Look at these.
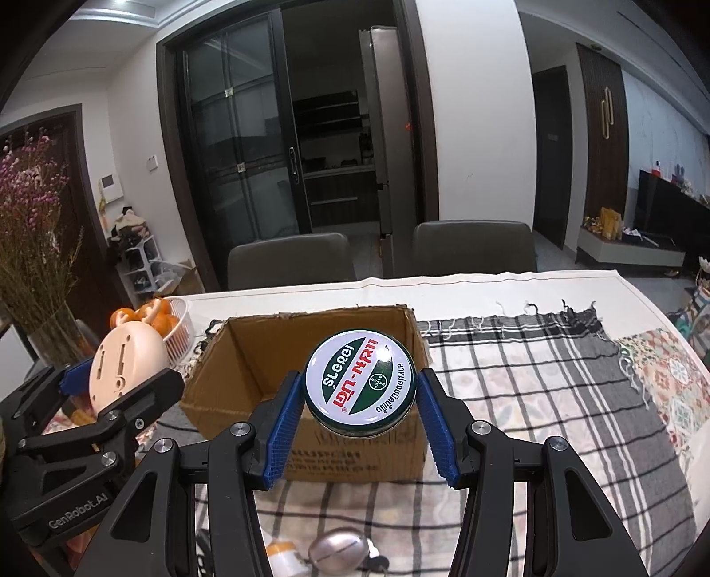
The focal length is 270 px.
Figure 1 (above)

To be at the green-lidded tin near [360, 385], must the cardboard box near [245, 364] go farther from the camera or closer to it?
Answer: Closer
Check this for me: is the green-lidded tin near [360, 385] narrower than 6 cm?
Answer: Yes
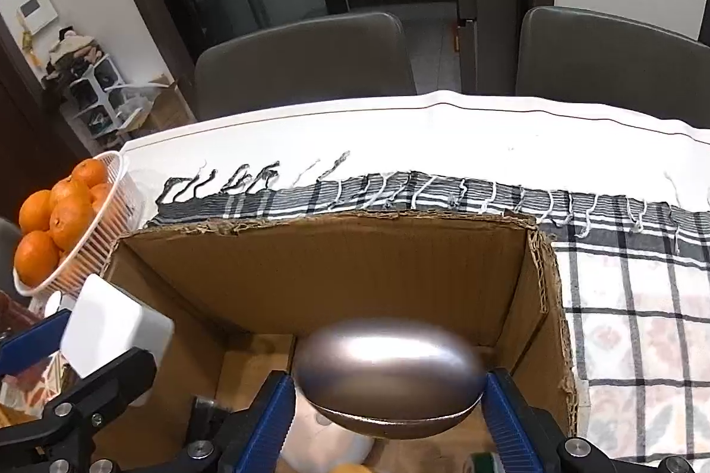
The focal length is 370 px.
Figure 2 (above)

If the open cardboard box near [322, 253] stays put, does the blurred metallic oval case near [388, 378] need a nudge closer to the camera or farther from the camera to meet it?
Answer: Farther
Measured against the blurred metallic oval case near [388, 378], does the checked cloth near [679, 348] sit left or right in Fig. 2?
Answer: Right
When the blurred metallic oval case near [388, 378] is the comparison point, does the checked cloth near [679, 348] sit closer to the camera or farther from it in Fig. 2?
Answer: Farther
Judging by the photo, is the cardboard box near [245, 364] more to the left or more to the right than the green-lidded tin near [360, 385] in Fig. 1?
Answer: Left
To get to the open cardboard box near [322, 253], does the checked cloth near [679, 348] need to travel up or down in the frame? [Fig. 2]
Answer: Up
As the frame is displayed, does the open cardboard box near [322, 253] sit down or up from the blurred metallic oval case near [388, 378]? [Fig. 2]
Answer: Up
